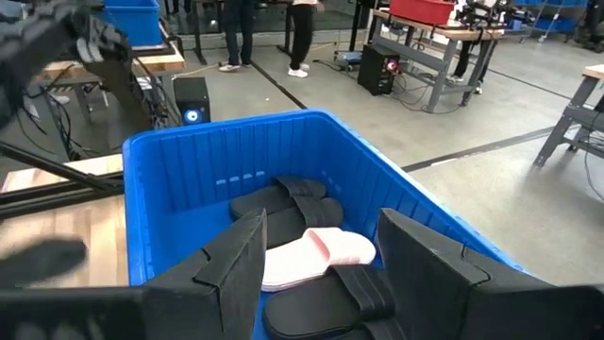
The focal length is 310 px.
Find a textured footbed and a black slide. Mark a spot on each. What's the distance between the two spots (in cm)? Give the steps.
Textured footbed: pixel (288, 226), depth: about 65.5 cm
Black slide: pixel (269, 198), depth: about 72.4 cm
Difference in the image plane: about 6.9 cm
Depth difference = 72.4 - 65.5 = 6.9 cm
Distance = sqrt(difference in the image plane^2 + depth difference^2) = sqrt(6.9^2 + 6.9^2) = 9.8 cm
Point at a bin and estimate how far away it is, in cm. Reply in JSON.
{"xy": [195, 164], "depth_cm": 66.2}
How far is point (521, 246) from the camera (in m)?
1.861
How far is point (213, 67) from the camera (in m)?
4.189
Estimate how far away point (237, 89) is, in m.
3.625
